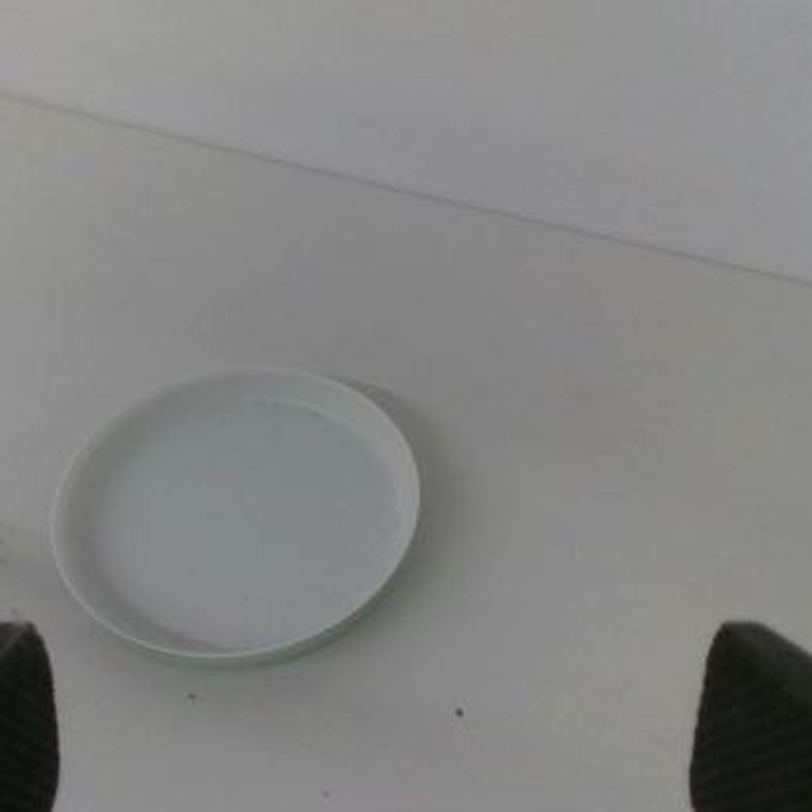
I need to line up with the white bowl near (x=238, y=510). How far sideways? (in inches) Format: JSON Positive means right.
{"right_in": -2.0}
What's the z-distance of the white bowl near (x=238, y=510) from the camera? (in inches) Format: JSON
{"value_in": 21.9}
